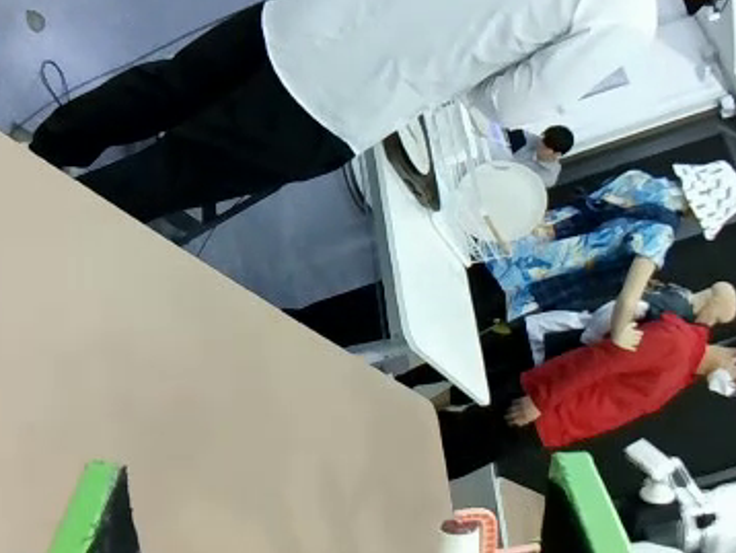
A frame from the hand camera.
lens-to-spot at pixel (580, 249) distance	2.05 m
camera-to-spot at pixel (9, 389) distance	0.47 m
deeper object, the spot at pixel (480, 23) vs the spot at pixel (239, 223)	The spot at pixel (239, 223)
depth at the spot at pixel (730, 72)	4.31 m
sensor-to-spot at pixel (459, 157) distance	1.99 m
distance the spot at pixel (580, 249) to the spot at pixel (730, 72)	3.10 m
